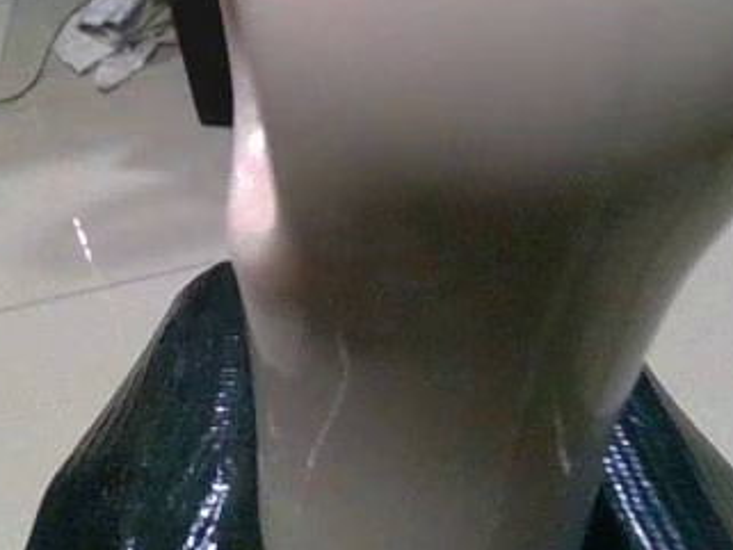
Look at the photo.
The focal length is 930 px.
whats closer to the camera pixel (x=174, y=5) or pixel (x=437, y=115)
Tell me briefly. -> Closer: pixel (x=437, y=115)
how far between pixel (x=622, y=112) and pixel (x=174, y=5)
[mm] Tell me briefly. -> ~1216 mm
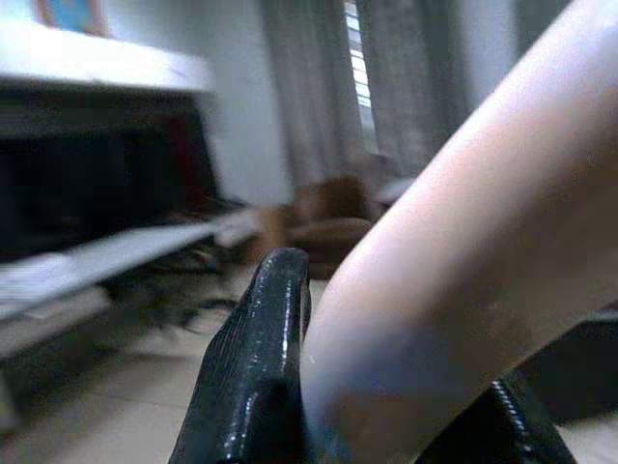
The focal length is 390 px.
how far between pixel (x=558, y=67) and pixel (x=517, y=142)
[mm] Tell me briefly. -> ~14 mm
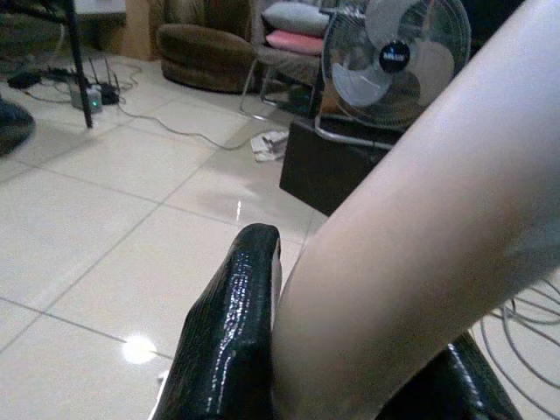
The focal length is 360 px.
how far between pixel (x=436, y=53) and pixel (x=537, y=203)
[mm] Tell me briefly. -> ~1121 mm
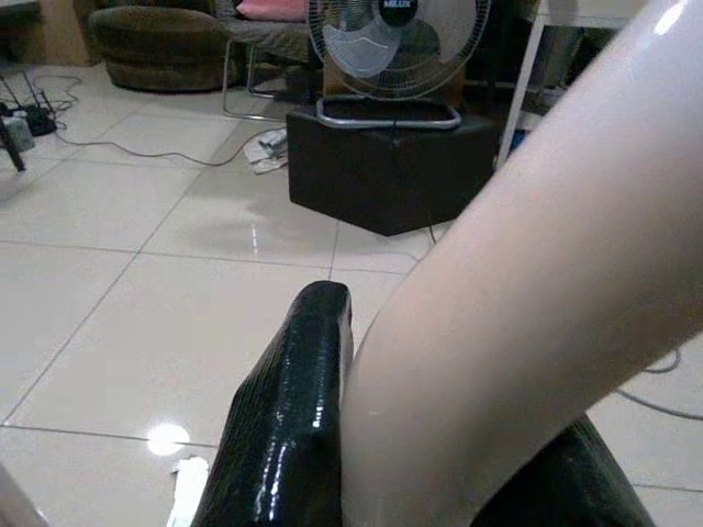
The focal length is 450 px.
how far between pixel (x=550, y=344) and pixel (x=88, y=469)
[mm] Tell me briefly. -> ~851 mm
